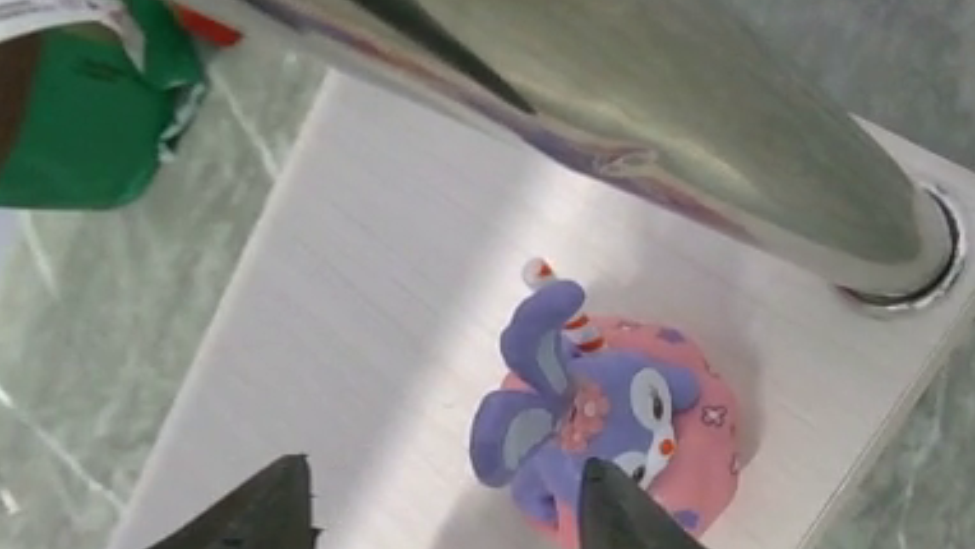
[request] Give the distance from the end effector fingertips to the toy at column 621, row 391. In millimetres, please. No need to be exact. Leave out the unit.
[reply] 62
